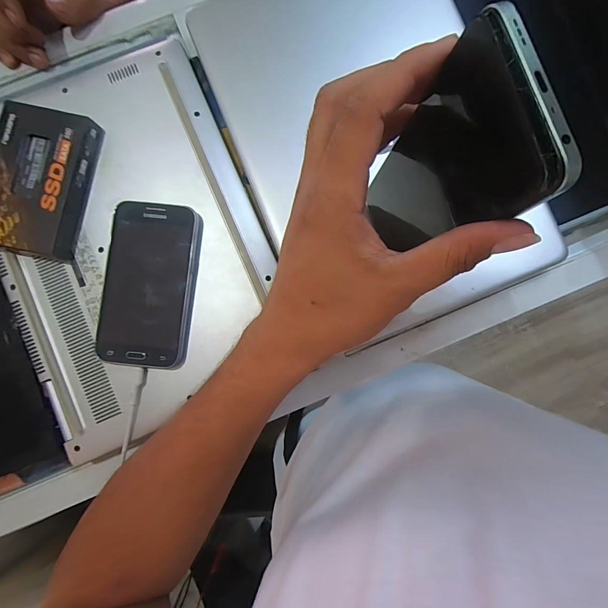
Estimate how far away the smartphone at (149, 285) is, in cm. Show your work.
Opposite edges: (161, 203), (138, 366)
Real span parallel to the image plane ≈ 13.1 cm
Span in pixels = √((161 − 138)² + (366 − 203)²) = 165 px
Focal length ≈ 340 px
Distance = focal length × real span ÷ span in pixels = 340 × 13.1 ÷ 165 = 27.0 cm
